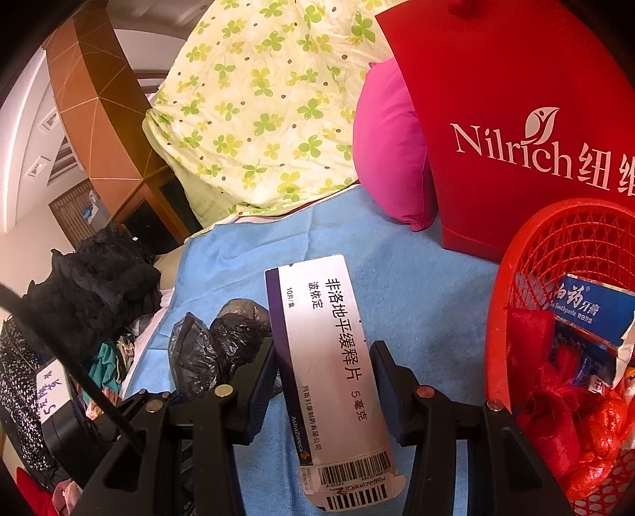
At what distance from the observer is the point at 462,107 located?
0.153 meters

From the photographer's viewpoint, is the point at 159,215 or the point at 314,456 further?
the point at 159,215

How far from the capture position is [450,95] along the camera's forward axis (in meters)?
0.153

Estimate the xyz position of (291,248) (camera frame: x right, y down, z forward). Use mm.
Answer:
(-70, -71, 553)

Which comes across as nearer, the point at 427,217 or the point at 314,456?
the point at 314,456

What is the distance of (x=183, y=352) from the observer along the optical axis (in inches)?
6.12

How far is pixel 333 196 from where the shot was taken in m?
0.724

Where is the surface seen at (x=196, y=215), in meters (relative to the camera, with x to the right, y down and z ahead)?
(-0.652, -0.336, 1.118)

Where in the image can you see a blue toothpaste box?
[591,312]

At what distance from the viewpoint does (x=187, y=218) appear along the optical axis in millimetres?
1071

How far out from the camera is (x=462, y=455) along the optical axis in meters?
0.144

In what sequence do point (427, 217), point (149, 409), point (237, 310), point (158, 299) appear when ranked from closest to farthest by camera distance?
point (149, 409), point (237, 310), point (427, 217), point (158, 299)

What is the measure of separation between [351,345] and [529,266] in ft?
0.443

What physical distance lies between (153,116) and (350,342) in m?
1.386

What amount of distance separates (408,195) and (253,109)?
0.823m

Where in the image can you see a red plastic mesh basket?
(515,301)

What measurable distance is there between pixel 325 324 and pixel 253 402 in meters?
0.050

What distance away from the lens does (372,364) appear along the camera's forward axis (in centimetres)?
10.4

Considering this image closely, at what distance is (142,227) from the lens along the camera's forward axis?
99.7cm
